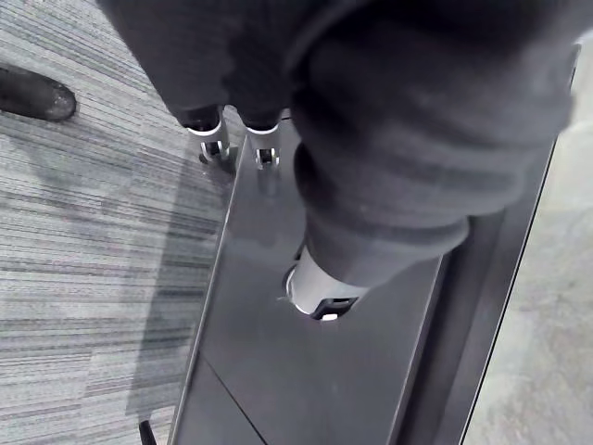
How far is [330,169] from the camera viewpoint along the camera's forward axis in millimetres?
66

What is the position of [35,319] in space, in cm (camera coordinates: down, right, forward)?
(15.8, -48.4, 49.8)

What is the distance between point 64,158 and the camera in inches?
18.66

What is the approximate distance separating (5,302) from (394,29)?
68.6 centimetres

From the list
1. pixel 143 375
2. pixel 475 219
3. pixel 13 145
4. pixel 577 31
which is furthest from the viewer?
pixel 143 375

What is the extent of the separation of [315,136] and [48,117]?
57.7 centimetres

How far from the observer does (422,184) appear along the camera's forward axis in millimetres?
60

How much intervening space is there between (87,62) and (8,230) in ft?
1.004

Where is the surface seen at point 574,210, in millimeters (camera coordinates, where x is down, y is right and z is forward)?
(-11, 146, 149)

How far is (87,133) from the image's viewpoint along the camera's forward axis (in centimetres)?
48.6

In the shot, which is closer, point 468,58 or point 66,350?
point 468,58

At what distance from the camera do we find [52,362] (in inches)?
20.82

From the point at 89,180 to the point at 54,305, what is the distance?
240 mm

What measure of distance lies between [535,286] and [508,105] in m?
0.156

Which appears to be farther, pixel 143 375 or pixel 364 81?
pixel 143 375

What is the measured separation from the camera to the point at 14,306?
1.558ft

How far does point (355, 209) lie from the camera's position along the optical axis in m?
0.070

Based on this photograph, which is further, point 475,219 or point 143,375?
point 143,375

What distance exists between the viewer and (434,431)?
189 mm

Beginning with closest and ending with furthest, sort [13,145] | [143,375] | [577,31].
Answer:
[577,31]
[13,145]
[143,375]

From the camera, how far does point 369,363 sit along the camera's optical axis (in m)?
0.230

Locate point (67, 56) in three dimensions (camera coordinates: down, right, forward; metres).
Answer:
(-0.285, -0.385, 0.447)

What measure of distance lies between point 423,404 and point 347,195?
19.6 centimetres
